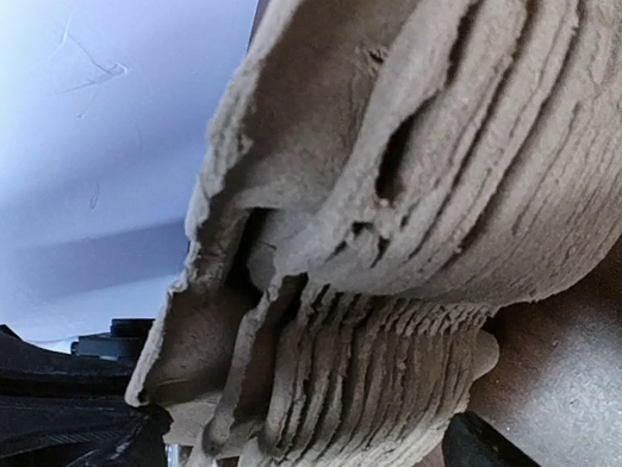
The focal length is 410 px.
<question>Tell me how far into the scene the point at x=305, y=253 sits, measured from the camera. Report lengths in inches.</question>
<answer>3.0 in</answer>
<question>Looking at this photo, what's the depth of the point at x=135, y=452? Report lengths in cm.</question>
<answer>7.5 cm</answer>
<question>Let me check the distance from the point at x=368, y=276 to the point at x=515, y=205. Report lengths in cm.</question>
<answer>3.1 cm</answer>
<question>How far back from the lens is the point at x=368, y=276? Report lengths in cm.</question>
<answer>7.6 cm</answer>
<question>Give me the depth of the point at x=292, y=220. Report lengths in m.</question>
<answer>0.076 m</answer>
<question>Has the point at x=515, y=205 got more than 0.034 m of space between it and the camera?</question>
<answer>Yep</answer>
